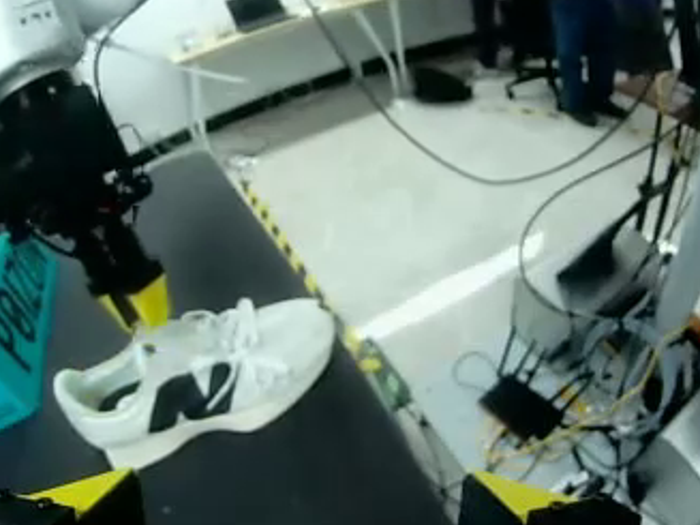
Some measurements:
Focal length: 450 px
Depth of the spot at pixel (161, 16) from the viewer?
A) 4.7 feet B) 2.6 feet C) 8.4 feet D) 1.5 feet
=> C)
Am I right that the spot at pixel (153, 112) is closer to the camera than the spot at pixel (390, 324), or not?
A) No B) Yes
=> A)
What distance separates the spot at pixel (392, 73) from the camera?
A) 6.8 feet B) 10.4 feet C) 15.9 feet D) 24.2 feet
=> B)
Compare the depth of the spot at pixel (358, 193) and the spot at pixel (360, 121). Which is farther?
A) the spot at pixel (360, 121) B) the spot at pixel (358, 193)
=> A)
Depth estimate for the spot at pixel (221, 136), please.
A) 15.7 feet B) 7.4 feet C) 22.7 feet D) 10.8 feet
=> D)
